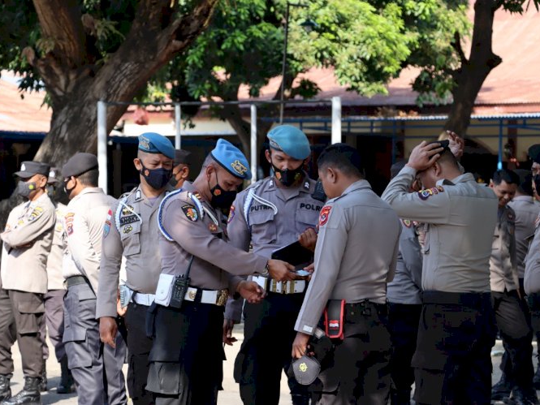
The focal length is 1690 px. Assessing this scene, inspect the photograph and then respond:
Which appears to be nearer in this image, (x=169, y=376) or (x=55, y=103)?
(x=169, y=376)

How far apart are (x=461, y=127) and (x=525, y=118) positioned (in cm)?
1053

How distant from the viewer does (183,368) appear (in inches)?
360

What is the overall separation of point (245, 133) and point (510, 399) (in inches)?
1145

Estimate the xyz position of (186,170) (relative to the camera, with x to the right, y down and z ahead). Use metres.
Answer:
(-0.70, -0.26, 14.05)

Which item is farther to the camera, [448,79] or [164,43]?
[448,79]

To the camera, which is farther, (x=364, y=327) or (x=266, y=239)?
(x=266, y=239)

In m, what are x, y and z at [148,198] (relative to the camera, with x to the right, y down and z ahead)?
(-0.73, -0.02, 10.16)

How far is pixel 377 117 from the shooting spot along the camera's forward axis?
137ft

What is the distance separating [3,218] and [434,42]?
15.4 metres

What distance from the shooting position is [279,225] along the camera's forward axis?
10.8m

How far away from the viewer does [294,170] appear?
419 inches

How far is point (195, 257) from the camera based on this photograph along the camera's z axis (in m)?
9.28

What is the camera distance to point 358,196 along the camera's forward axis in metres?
8.84

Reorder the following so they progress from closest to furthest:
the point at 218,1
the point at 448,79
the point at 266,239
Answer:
the point at 266,239 → the point at 218,1 → the point at 448,79

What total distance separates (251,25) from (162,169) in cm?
2524

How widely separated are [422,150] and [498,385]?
5.50 meters

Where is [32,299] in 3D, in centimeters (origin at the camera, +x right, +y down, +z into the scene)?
(-203, 84, 1447)

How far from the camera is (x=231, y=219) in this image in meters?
11.1

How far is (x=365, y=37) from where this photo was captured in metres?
33.8

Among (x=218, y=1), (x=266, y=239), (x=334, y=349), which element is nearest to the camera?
(x=334, y=349)

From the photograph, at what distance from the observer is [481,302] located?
9908 mm

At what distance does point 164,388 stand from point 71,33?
1496 cm
